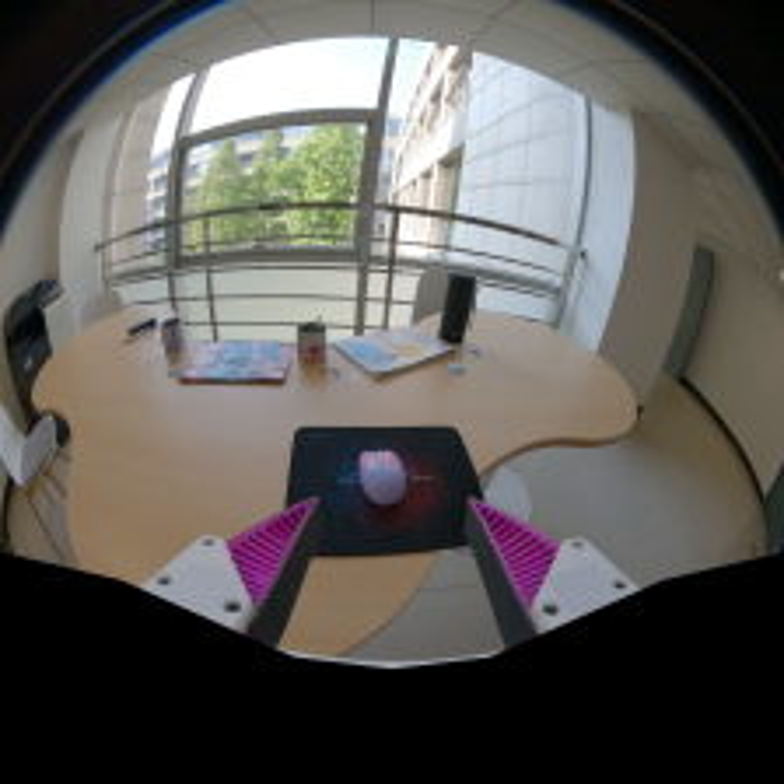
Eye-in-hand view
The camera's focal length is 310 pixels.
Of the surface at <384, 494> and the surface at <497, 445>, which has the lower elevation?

The surface at <497, 445>.

